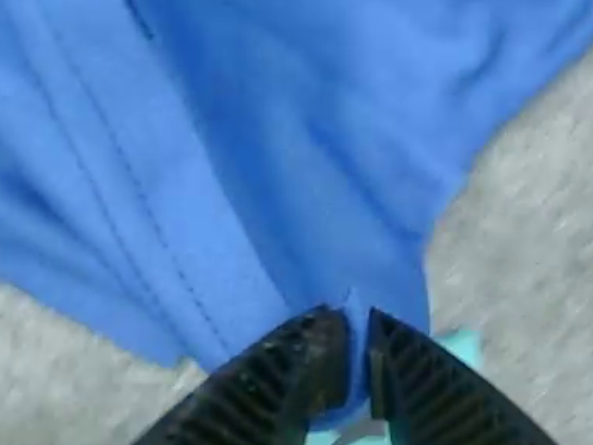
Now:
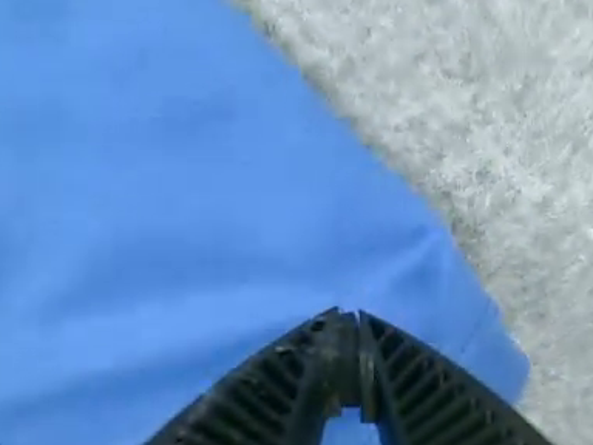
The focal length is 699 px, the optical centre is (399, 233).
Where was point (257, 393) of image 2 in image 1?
on the gripper
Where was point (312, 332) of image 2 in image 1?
on the gripper
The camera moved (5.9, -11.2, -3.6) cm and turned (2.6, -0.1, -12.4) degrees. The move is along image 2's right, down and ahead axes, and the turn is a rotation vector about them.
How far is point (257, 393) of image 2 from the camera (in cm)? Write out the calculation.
Match in image 1: it moves with the camera, so can't triangulate
Depth ≈ 10.9 cm
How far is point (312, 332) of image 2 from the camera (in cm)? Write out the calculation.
Match in image 1: it moves with the camera, so can't triangulate
Depth ≈ 12.8 cm
